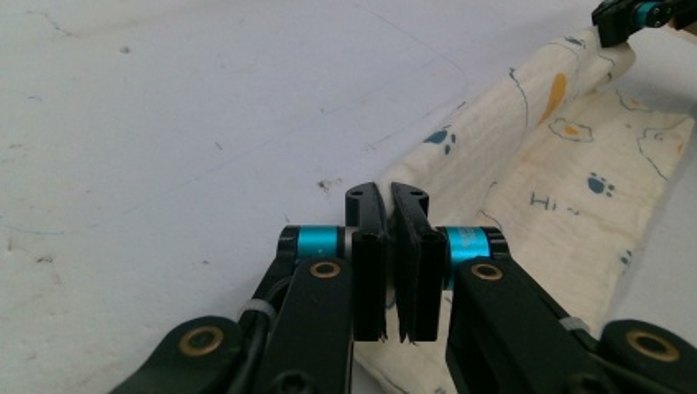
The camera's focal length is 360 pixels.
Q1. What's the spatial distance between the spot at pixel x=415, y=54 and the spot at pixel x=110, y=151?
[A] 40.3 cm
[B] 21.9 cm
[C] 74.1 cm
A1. B

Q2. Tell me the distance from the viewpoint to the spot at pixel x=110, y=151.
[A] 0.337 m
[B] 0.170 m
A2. B

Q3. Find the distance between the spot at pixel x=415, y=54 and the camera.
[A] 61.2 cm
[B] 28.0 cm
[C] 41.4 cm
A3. B

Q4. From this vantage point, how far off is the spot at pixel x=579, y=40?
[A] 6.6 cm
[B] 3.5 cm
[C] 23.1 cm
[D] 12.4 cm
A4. C

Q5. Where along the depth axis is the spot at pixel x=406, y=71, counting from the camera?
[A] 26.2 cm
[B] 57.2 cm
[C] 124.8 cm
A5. A

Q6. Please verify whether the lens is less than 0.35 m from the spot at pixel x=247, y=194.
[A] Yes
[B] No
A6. A

